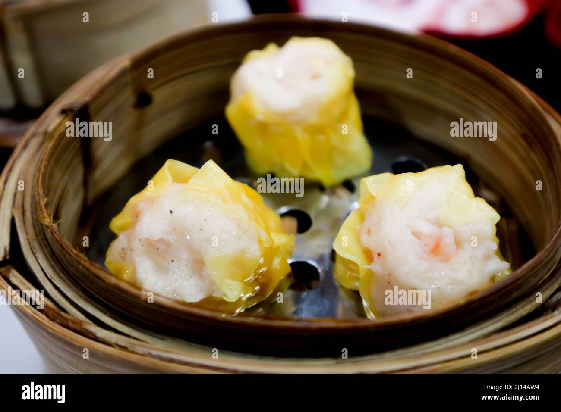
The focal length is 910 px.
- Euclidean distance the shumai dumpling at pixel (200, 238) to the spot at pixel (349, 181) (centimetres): 6.6
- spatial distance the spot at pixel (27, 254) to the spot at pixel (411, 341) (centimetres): 8.8
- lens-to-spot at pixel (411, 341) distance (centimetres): 19.1
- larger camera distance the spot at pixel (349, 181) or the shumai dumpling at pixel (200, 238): spot at pixel (349, 181)
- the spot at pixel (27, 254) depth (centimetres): 20.7
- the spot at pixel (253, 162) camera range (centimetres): 26.4
